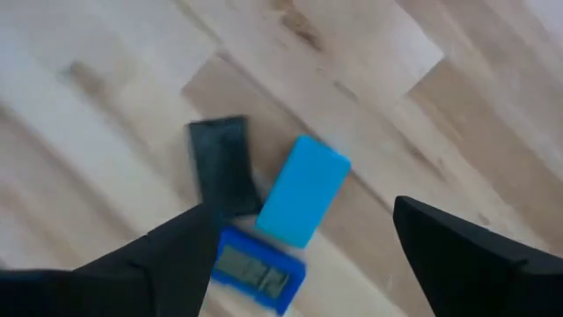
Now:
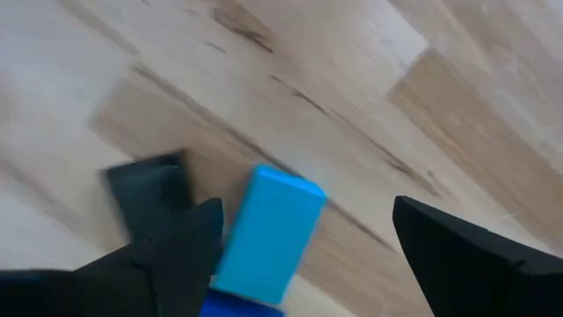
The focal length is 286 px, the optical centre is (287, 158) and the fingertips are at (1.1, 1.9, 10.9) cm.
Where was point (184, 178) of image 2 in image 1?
[243, 138]
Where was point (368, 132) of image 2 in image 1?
[390, 120]
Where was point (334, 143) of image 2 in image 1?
[362, 126]
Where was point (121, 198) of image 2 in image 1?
[196, 147]
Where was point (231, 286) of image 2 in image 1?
[269, 228]
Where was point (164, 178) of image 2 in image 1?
[230, 133]
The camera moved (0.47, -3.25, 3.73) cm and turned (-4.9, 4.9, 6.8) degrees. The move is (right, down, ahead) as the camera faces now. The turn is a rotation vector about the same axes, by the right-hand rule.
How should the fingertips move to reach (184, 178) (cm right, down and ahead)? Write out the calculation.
In image 1: (243, 138)
Lens distortion: small
Without the rotation = (243, 138) rotated by (4.9, -4.9, -6.8) degrees = (213, 120)
Shift in y = 120 - 178 = -58 px
Pixels from centre = 120 - 158 = -38 px
Depth = (focal length * move down - pixels from centre * move ahead) / shift = (286 * (-3.25) - (-38) * 3.73) / (-58) = (-929.5 - (-141.74)) / (-58) = -787.76 / (-58) = 13.6 cm
Right of the camera = (x - centre x) * depth / focal length = (184 - 287) * 13.6 / 286 = -4.9 cm
Down from the camera = (y - centre y) * depth / focal length = (178 - 158) * 13.6 / 286 = 1.0 cm
From the fingertips = (right, down, depth) - fingertips = (-4.9, 1.0, 13.6) - (1.1, 1.9, 10.9) = (-6.0, -0.9, 2.7) cm
Between the fingers? no
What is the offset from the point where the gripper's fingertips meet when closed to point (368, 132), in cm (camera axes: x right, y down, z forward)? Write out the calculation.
In image 1: (390, 120)
Lens distortion: small
Without the rotation = (390, 120) rotated by (4.9, -4.9, -6.8) degrees = (358, 86)
Shift in y = 86 - 132 = -46 px
Pixels from centre = 86 - 158 = -72 px
Depth = (focal length * move down - pixels from centre * move ahead) / shift = (286 * (-3.25) - (-72) * 3.73) / (-46) = (-929.5 - (-268.56)) / (-46) = -660.94 / (-46) = 14.4 cm
Right of the camera = (x - centre x) * depth / focal length = (368 - 287) * 14.4 / 286 = 4.1 cm
Down from the camera = (y - centre y) * depth / focal length = (132 - 158) * 14.4 / 286 = -1.3 cm
From the fingertips = (right, down, depth) - fingertips = (4.1, -1.3, 14.4) - (1.1, 1.9, 10.9) = (3.0, -3.2, 3.5) cm
Between the fingers? no
